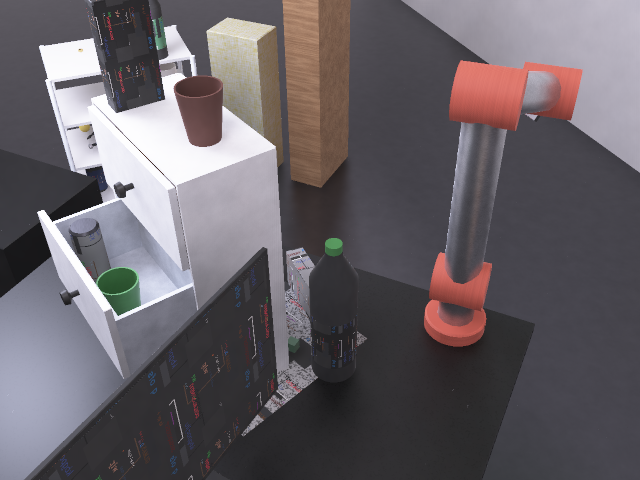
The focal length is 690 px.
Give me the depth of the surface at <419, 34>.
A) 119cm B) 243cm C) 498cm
C) 498cm
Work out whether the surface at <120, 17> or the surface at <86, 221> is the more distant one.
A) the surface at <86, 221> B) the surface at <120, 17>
A) the surface at <86, 221>
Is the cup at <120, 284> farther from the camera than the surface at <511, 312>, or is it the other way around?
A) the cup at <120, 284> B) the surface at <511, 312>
B) the surface at <511, 312>
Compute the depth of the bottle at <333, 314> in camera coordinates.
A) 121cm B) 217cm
A) 121cm
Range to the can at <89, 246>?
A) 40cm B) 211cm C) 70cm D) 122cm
D) 122cm
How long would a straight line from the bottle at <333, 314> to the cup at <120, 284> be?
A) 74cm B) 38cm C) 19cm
B) 38cm
